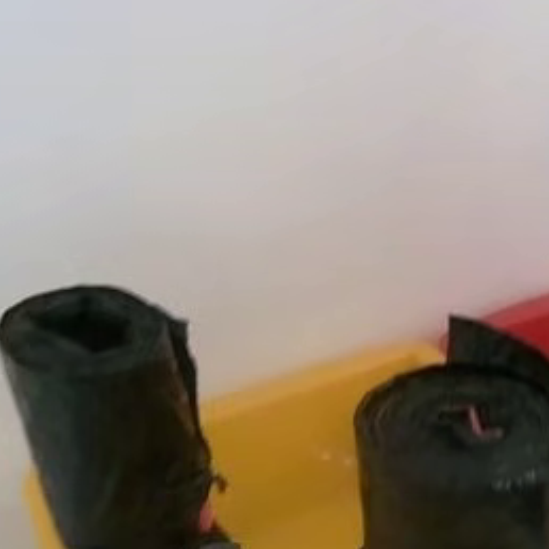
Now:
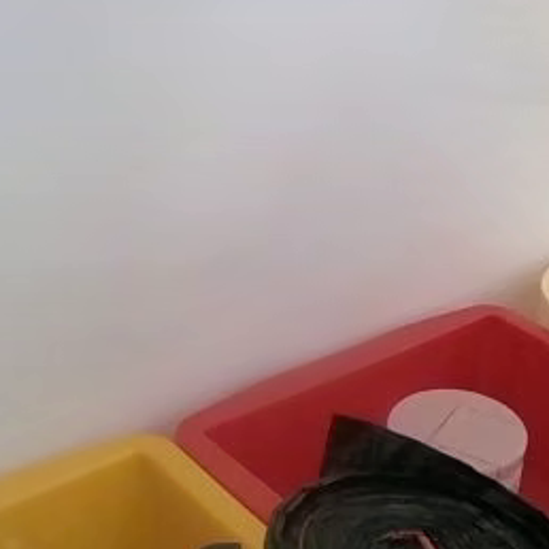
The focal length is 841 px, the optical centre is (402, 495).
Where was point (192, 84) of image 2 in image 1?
[459, 61]
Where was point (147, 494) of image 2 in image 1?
hidden
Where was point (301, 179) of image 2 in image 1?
out of view
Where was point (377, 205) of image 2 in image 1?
out of view
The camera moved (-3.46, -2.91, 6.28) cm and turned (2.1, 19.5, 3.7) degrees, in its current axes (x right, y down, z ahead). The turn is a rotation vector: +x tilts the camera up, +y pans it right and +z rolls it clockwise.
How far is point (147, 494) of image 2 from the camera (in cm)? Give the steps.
Match in image 1: hidden, so can't triangulate
Depth ≈ 29.9 cm
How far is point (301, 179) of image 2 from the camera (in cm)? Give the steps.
Match in image 1: out of view, so can't triangulate
Depth ≈ 30.2 cm
